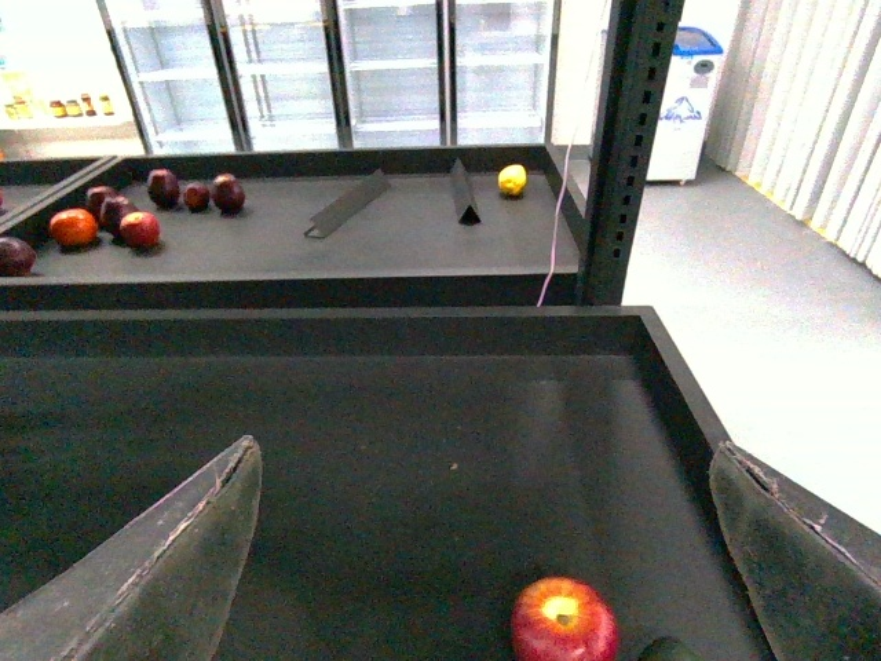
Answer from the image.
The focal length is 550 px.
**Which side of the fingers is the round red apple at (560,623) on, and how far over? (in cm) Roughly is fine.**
8 centimetres to the right

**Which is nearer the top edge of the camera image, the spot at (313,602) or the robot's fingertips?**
the robot's fingertips

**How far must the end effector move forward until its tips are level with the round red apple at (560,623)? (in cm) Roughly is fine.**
17 centimetres

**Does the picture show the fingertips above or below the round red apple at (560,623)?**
above

